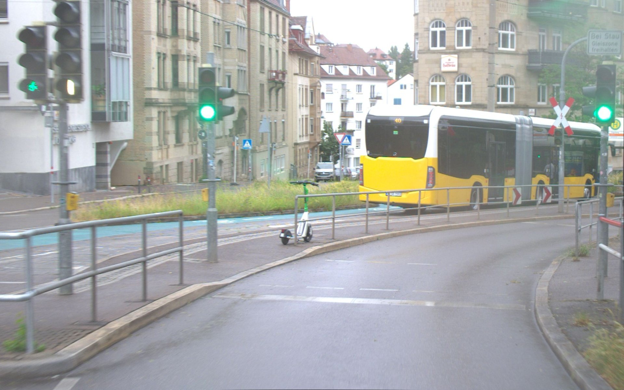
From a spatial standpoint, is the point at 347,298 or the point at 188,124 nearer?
the point at 347,298

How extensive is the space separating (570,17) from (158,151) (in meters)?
29.1

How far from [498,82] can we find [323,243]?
48.5 meters

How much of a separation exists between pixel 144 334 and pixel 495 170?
27383 mm

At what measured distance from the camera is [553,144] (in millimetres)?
36320

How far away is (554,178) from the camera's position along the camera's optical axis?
4091 centimetres

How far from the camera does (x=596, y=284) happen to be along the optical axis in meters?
14.8

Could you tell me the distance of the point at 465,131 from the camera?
3822 cm

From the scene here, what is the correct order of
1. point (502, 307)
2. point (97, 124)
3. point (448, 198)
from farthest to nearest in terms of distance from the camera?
point (97, 124) → point (448, 198) → point (502, 307)

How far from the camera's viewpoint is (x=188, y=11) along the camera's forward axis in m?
67.8

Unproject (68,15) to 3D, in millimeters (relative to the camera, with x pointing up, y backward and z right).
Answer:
(7792, -49851, -10825)

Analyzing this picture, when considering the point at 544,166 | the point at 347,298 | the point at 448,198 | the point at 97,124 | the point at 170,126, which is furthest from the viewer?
the point at 170,126

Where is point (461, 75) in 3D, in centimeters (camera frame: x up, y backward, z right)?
(696, -6757, 921)

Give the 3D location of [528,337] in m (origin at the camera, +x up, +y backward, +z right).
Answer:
(-1.31, -10.05, 1.97)

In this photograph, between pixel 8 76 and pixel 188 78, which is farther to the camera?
pixel 188 78

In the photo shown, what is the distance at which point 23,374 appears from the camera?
7872 mm

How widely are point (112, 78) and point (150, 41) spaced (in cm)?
816

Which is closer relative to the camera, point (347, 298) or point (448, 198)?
point (347, 298)

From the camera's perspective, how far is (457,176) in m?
33.5

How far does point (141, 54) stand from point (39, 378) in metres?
53.2

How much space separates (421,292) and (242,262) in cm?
411

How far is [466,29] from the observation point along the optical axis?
67.4 metres

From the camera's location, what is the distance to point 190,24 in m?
67.8
